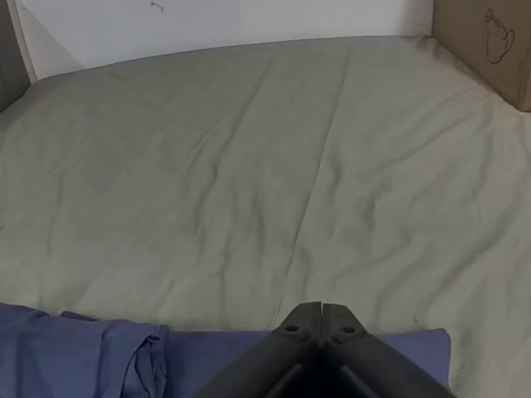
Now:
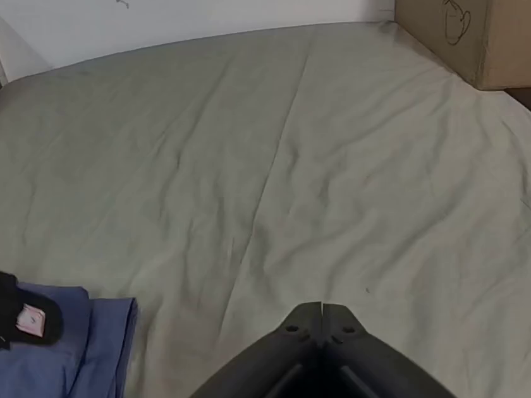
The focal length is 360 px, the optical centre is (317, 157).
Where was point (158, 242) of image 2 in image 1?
[193, 258]
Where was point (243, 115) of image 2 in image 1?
[282, 128]
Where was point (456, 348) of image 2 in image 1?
[504, 382]
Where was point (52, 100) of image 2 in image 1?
[82, 101]
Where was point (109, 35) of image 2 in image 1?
[142, 39]
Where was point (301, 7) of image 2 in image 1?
[338, 19]
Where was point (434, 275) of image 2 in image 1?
[483, 306]
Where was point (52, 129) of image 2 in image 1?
[81, 131]
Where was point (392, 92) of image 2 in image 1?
[435, 110]
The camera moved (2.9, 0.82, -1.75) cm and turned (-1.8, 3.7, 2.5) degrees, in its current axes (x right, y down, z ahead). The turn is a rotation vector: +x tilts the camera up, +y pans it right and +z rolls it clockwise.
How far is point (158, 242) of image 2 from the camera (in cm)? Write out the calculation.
Match in image 1: (193, 258)
Lens distortion: too large to triangulate
Depth ≈ 39.0 cm
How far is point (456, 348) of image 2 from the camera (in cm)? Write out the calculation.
Match in image 1: (504, 382)
Lens distortion: too large to triangulate
Depth ≈ 27.4 cm
